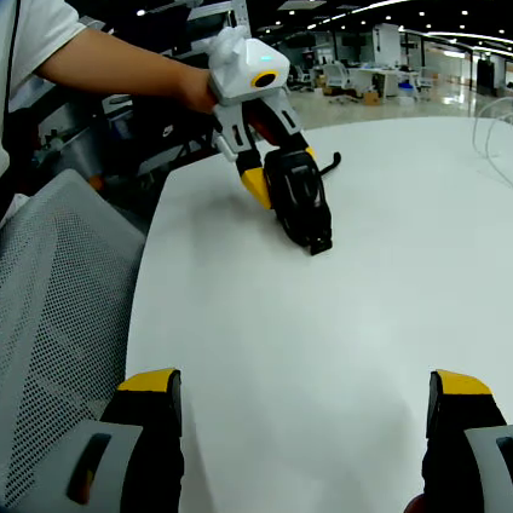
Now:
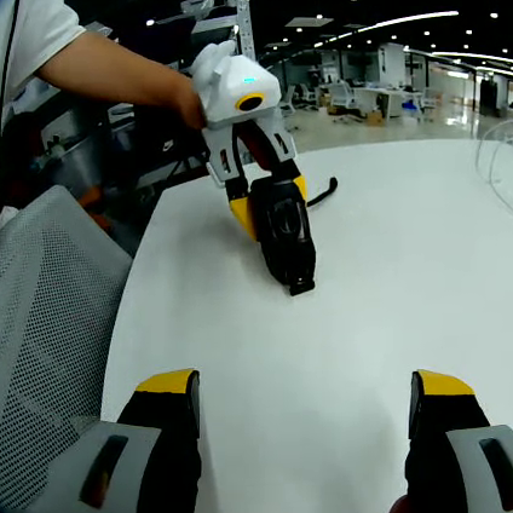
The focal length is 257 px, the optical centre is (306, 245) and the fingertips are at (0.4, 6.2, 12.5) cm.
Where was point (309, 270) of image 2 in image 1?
[326, 231]
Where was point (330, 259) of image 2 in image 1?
[341, 226]
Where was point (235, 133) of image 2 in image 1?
[244, 111]
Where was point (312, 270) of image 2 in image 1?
[329, 231]
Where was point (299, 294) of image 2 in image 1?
[318, 254]
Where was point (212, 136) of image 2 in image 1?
[224, 112]
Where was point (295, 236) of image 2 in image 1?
[312, 200]
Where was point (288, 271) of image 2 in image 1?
[307, 234]
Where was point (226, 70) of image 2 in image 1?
[244, 50]
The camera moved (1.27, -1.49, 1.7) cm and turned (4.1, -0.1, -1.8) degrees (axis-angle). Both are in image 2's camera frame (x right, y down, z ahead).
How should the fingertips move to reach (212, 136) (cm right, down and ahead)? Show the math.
Same point in image 1: (224, 112)
Lens distortion: large, but it mostly cancels out here
With the camera's turn undone = (224, 112) rotated by (-4.1, 0.1, 1.8) degrees = (231, 132)
Shift in x = 231 - 212 = 19 px
Pixels from centre = 231 - 306 = -75 px
Depth = (focal length * move right - pixels from centre * move ahead) / shift = (257 * 1.27 - (-75) * 1.7) / 19 = (326.39 - (-127.5)) / 19 = 453.89 / 19 = 23.9 cm
Right of the camera ≈ -9.8 cm
Down from the camera ≈ -11.5 cm
Offset = (right, down, depth) - fingertips = (-9.8, -11.5, 23.9) - (0.4, 6.2, 12.5) = (-10.2, -17.7, 11.4) cm
Would the fingertips close on that exact spot? no
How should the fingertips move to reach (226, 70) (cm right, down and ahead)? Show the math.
Same point in image 1: (244, 50)
Lens distortion: too large to triangulate
Depth ≈ 18.6 cm
Right of the camera ≈ -7.2 cm
Down from the camera ≈ -16.0 cm
Offset = (right, down, depth) - fingertips = (-7.2, -16.0, 18.6) - (0.4, 6.2, 12.5) = (-7.6, -22.2, 6.1) cm
Would the fingertips close on that exact spot? no
